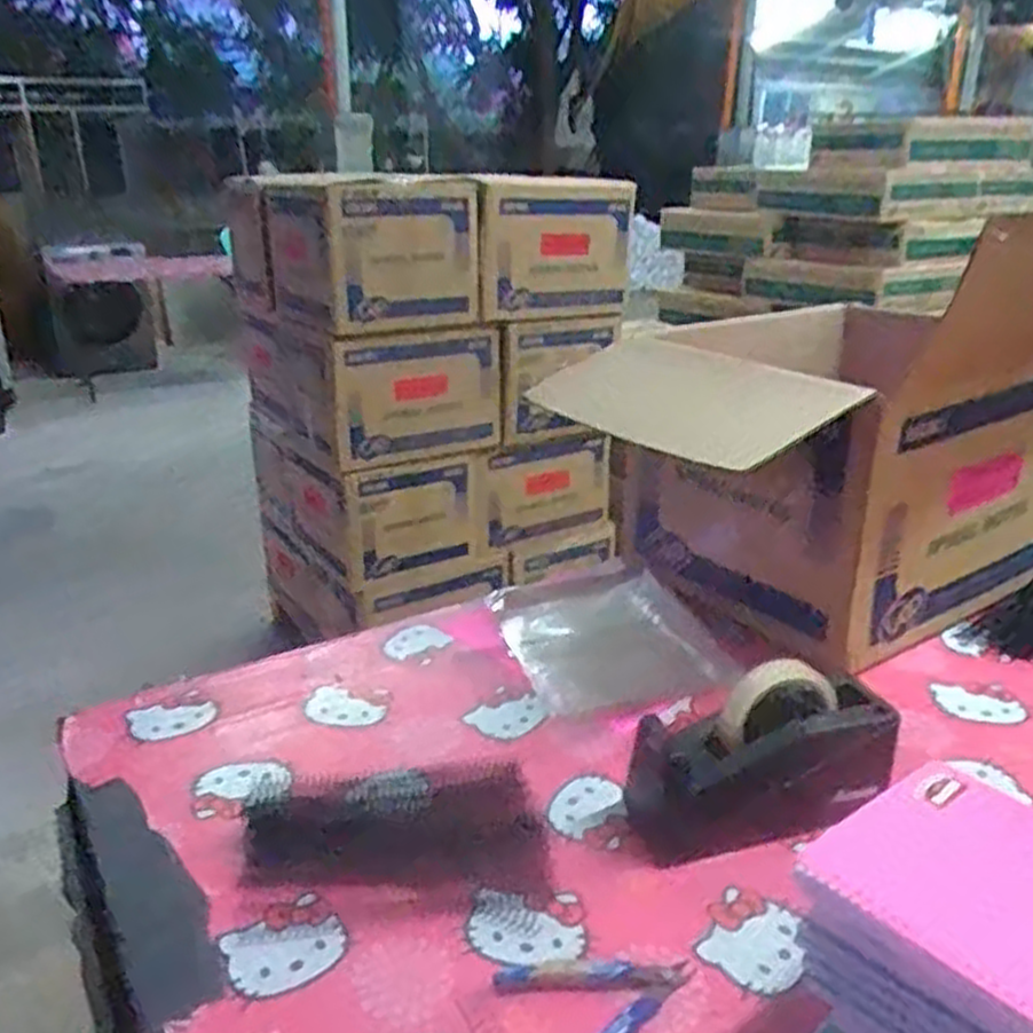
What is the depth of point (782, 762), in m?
0.661
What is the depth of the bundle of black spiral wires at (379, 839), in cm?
70.1
